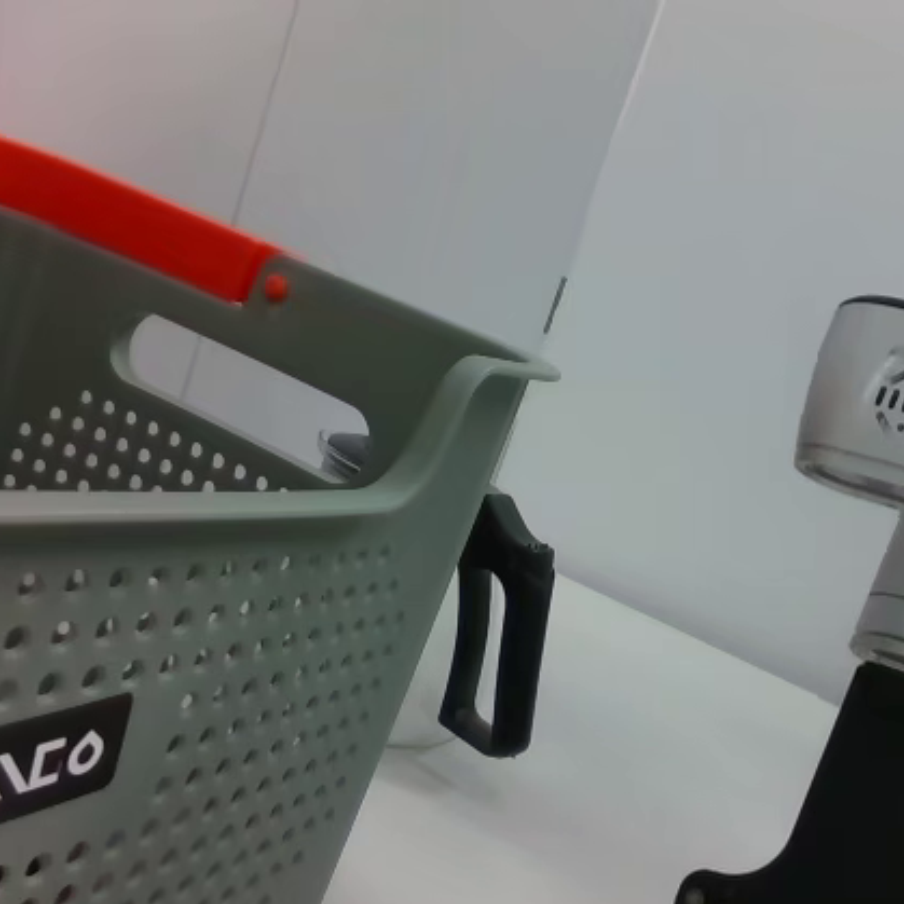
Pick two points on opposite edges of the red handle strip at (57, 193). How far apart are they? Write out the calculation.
True size ≈ 2.3 cm
Edge pixels: (47, 223), (69, 160)
Size in pixels = √((69 − 47)² + (223 − 160)²) = 67 px
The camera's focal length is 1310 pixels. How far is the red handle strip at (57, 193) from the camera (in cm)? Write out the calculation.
Distance from the camera = focal length × true size ÷ size in pixels = 1310 × 2.3 ÷ 67 = 45.0 cm
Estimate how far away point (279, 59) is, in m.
0.605
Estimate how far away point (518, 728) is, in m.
0.550
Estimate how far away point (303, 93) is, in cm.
62.9
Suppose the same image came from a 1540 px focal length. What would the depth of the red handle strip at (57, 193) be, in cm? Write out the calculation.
Distance from the camera = focal length × true size ÷ size in pixels = 1540 × 2.3 ÷ 67 = 52.9 cm
